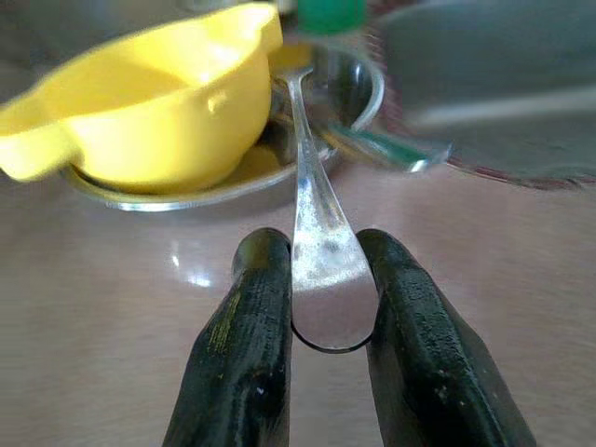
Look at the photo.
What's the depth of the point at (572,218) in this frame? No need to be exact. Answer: 6 inches
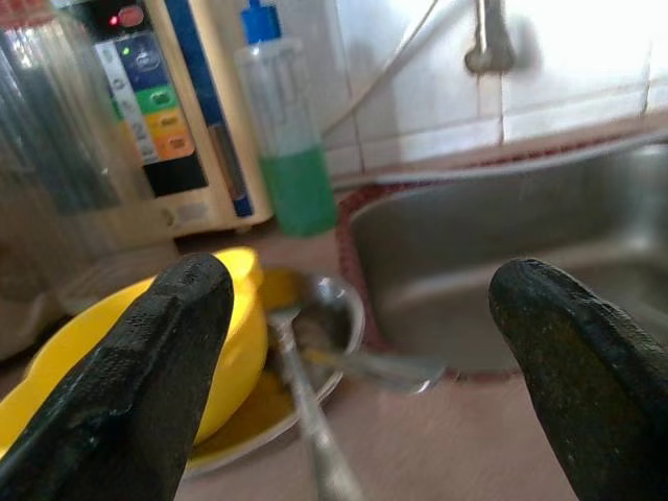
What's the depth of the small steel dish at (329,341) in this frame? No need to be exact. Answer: 8 inches
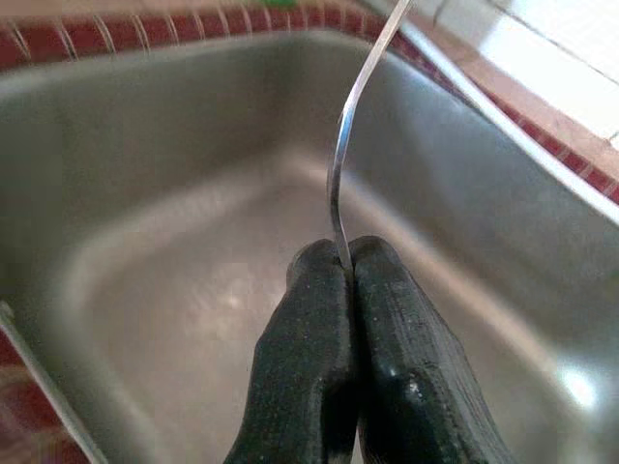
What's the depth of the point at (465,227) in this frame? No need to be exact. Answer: 13 inches
